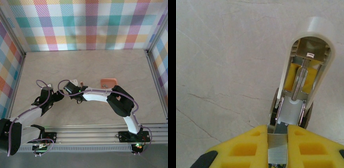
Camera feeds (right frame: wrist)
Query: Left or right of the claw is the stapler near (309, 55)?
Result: Right
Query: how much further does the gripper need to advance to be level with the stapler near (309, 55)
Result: About 0.6 cm
